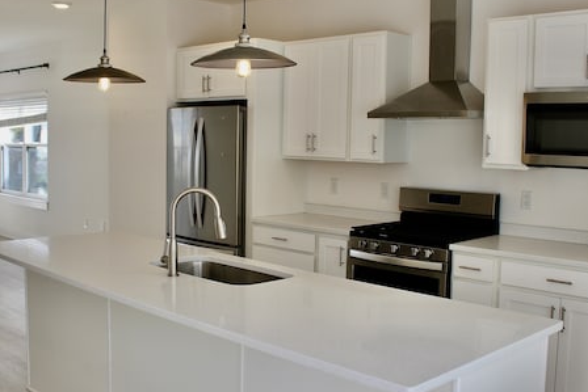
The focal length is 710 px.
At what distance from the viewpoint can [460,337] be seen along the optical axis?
223cm

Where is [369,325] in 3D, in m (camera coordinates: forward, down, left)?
(2.34, 0.43, -0.25)

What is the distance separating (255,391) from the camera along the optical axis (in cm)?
263

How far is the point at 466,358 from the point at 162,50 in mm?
4186

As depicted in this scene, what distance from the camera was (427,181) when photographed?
4.84 meters

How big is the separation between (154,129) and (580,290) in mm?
3485

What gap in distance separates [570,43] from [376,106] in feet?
4.33

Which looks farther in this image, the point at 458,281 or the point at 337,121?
the point at 337,121

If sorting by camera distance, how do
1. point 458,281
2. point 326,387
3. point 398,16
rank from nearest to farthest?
point 326,387 → point 458,281 → point 398,16

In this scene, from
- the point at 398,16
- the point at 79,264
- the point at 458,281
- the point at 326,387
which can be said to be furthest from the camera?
the point at 398,16

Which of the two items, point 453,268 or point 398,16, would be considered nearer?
point 453,268

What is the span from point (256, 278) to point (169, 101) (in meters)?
2.65

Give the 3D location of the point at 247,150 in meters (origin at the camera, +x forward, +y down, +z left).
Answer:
(5.16, -0.34, 0.34)

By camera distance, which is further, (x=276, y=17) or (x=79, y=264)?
(x=276, y=17)

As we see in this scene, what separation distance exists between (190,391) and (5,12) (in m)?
4.79

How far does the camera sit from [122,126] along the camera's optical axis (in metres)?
6.07

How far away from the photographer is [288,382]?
8.28ft

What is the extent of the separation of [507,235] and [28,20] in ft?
16.2

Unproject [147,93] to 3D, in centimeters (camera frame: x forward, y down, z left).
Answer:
(577, -84, 120)

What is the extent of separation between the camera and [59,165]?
818cm

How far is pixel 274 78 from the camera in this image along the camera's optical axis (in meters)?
5.22

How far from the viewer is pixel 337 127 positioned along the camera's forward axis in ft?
16.2

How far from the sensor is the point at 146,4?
18.8ft
